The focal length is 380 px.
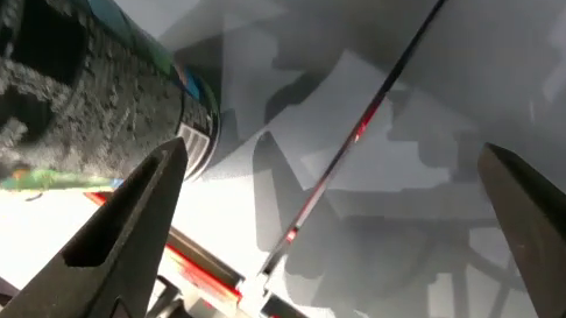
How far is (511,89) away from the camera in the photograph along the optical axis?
0.180 meters

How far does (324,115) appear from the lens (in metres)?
0.189

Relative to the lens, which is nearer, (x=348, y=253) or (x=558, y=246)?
(x=558, y=246)

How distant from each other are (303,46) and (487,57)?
93 millimetres

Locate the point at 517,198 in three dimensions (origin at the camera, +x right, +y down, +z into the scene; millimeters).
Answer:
(61, 10, 95)

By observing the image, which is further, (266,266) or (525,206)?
(266,266)

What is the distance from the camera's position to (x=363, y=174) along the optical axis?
182 millimetres

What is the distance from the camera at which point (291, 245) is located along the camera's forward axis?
0.181 metres

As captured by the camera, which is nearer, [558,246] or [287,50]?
[558,246]

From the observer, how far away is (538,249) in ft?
0.282

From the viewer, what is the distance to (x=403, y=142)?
182 millimetres

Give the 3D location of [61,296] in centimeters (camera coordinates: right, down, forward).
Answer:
(-3.9, 2.4, 7.0)

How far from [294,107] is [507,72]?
107mm

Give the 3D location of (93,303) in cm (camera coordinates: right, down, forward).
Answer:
(-3.3, 2.6, 6.9)

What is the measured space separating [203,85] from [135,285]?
0.123 meters

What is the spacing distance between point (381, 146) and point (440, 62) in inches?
2.08

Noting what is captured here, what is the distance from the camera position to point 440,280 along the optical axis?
0.557ft

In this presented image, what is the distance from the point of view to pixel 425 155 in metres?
0.180

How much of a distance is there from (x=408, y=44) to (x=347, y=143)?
2.37 inches

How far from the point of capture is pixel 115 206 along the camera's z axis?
0.303 ft

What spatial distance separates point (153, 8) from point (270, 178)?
0.383ft

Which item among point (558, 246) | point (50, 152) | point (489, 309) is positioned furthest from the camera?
point (489, 309)

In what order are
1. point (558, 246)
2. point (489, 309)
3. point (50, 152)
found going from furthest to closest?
1. point (489, 309)
2. point (50, 152)
3. point (558, 246)
